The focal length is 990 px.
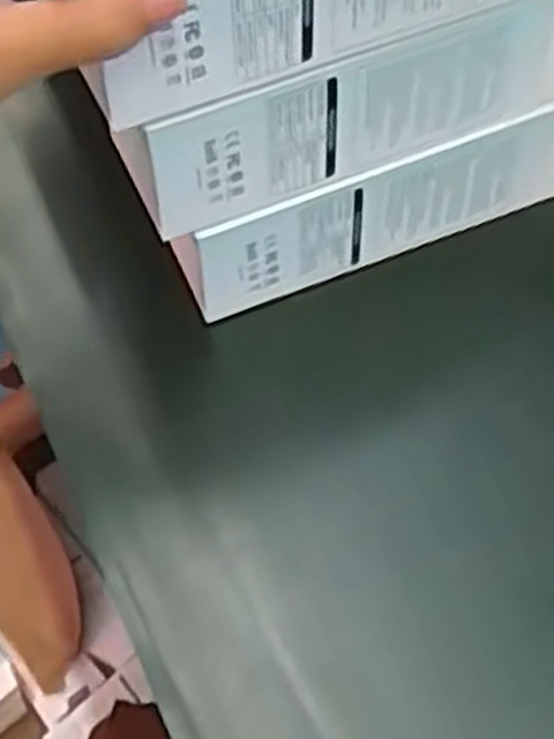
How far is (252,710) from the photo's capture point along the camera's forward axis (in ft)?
1.151

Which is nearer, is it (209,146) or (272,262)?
(209,146)

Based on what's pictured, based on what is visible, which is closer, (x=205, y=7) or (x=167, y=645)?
(x=205, y=7)

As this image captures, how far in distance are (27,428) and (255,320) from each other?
2.298ft

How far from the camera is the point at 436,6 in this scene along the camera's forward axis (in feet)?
1.073

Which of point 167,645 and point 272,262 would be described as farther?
point 272,262

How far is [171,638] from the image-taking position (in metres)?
0.356

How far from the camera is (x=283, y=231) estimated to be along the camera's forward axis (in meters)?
0.385

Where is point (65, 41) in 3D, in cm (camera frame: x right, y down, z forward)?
(-5.7, -8.9, 26.3)

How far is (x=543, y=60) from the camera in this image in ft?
1.235

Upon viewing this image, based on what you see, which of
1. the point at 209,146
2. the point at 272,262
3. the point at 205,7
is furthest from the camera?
the point at 272,262

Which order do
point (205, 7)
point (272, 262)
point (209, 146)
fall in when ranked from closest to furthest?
point (205, 7) → point (209, 146) → point (272, 262)

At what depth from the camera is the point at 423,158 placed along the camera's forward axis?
388 millimetres

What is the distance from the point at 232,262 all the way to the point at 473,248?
117 mm

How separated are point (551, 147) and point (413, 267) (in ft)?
0.261

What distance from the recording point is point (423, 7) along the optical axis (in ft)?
1.068

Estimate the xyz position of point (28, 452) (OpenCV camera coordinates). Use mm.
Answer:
(-264, 85, 1080)

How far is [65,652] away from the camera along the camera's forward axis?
3.354ft

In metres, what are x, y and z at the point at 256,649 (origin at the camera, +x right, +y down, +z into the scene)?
(-0.007, 0.097, 0.358)

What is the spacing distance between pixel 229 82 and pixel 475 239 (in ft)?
0.550

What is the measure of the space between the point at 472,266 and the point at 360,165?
0.084m

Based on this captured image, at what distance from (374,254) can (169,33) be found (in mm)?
167

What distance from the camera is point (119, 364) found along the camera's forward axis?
423 mm
